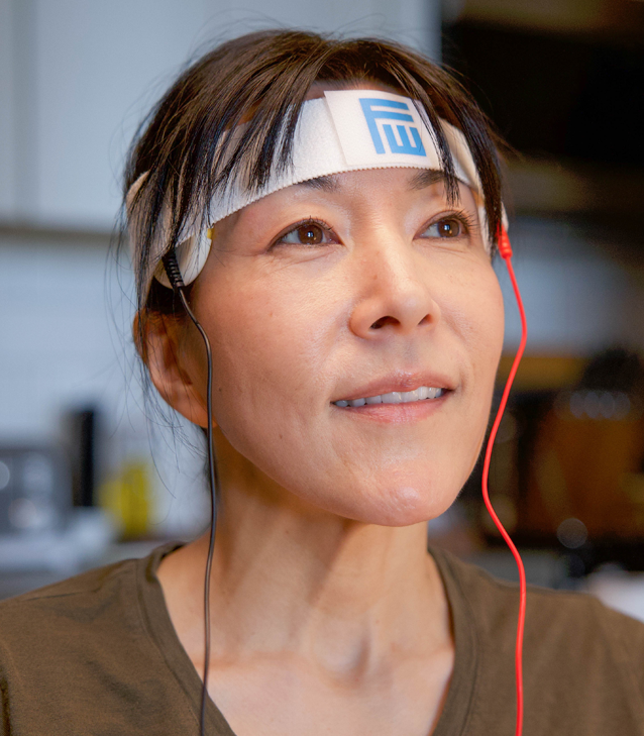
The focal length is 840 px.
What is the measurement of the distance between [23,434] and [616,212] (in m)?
1.84

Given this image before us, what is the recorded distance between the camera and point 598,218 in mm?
2635

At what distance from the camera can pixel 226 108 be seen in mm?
803

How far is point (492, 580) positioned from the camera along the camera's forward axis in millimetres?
1015

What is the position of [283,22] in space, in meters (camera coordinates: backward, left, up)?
(-2.29, 0.11, 0.94)

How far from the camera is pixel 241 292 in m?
0.79

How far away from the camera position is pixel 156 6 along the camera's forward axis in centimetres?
225

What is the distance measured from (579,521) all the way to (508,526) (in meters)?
0.20

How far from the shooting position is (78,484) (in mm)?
2312

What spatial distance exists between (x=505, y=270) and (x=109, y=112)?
3.69 feet

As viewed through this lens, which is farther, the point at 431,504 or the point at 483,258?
the point at 483,258

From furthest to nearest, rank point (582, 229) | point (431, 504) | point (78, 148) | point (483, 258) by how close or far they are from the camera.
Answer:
point (582, 229)
point (78, 148)
point (483, 258)
point (431, 504)

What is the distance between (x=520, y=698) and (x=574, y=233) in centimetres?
225

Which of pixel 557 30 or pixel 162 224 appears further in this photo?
pixel 557 30

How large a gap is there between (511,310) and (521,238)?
0.23 m

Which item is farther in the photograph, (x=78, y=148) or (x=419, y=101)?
(x=78, y=148)

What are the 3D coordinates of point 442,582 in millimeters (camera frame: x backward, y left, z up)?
(-965, -139, -246)

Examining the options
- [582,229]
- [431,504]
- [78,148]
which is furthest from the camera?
[582,229]

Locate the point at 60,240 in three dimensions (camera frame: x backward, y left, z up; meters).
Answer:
(-2.34, 0.73, 0.36)

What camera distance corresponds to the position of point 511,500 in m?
2.33

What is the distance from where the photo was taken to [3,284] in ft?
7.80

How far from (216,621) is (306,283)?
366 millimetres

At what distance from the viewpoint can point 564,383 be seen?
2600mm
